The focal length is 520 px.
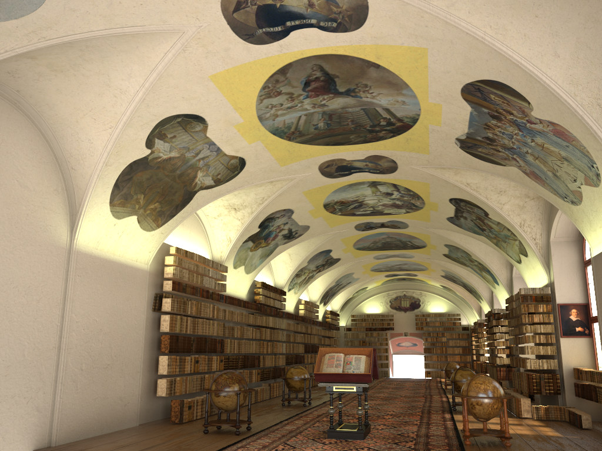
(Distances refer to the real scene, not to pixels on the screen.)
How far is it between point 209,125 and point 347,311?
1282 inches

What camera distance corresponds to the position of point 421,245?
88.5ft

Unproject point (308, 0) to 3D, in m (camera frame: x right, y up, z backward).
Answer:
(0.13, 3.86, -8.52)

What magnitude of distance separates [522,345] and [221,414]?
45.9 feet

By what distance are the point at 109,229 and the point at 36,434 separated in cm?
462

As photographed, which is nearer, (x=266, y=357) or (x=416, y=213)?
(x=416, y=213)

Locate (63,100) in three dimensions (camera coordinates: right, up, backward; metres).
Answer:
(-4.60, 2.63, -10.11)

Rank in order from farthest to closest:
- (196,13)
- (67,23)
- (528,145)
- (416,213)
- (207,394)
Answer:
(416,213), (207,394), (528,145), (196,13), (67,23)

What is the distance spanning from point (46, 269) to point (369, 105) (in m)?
7.85

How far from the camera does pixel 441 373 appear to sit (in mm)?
38855

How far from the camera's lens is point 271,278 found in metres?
25.7

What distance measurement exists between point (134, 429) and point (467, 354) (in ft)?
106

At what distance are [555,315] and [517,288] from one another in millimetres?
7839

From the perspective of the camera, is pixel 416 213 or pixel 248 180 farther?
pixel 416 213

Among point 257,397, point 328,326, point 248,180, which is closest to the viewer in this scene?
point 248,180

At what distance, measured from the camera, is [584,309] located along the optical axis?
50.5 ft

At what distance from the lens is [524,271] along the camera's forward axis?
18801 millimetres

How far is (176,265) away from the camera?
14.9 m

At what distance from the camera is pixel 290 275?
25935mm

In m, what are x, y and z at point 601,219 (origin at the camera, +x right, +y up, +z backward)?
(6.12, 0.33, -10.61)

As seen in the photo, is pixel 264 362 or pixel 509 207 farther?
pixel 264 362

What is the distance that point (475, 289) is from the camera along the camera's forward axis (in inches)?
1249

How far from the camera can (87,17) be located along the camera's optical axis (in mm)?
7992
